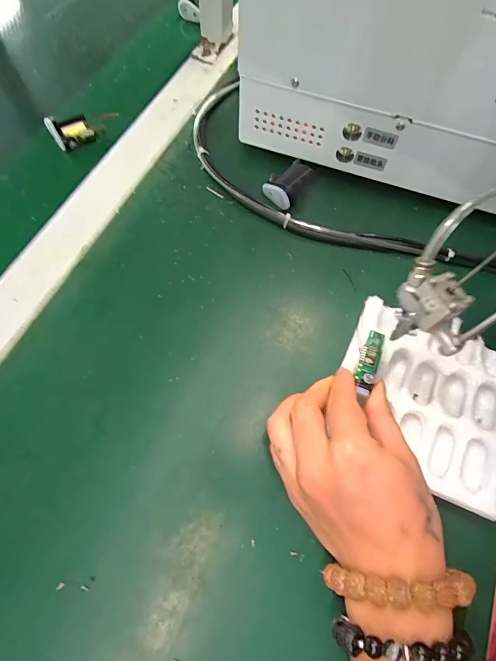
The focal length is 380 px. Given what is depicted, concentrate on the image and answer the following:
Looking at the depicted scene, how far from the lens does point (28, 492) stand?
0.868 feet

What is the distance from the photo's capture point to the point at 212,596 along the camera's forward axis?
24.2 centimetres

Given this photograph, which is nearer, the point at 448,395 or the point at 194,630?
the point at 194,630

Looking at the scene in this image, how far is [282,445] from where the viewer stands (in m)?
0.244

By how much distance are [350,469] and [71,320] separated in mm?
252

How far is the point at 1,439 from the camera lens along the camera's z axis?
27.6cm

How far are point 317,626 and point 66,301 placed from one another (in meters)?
0.306

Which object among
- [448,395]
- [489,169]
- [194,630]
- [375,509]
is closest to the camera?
[375,509]

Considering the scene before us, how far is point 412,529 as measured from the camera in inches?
7.88

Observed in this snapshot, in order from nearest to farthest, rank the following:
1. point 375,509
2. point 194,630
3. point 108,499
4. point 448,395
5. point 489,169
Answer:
point 375,509, point 194,630, point 108,499, point 448,395, point 489,169

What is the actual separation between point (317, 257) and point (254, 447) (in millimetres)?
186

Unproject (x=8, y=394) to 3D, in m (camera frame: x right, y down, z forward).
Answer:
(-0.184, 0.049, 0.289)

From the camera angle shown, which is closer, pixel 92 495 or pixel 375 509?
pixel 375 509

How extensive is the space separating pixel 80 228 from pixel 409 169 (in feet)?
1.036

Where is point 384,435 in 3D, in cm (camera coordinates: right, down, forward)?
(8.9, 6.8, 24.5)

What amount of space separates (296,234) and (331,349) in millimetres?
121

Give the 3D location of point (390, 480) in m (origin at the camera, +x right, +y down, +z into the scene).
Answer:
(0.077, 0.081, 0.203)

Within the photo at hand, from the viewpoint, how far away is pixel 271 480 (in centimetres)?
27.3

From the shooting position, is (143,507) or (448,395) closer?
(143,507)

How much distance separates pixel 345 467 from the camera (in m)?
0.203

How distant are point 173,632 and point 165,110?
489mm

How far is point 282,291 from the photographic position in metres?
0.342

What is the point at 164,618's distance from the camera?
0.778ft
